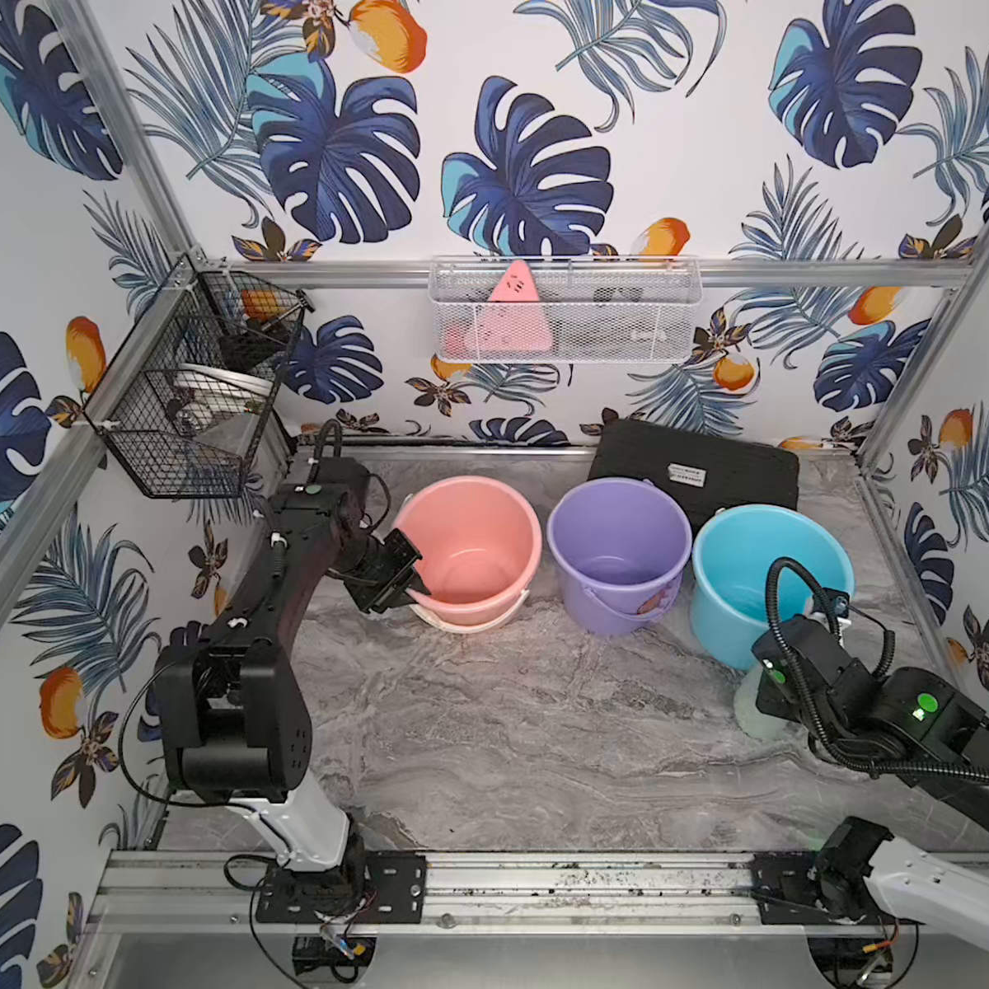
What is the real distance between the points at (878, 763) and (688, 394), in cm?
80.7
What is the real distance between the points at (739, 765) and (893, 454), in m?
0.72
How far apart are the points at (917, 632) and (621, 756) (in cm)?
54.6
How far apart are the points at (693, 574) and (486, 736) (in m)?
0.38
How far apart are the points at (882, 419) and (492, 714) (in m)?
0.91
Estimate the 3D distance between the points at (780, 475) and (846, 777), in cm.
51.0
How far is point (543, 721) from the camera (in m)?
0.90
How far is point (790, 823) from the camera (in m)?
0.81
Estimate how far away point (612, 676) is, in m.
0.94
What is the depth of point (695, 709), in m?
0.91
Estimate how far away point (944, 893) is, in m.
0.58
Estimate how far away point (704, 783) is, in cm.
84.7
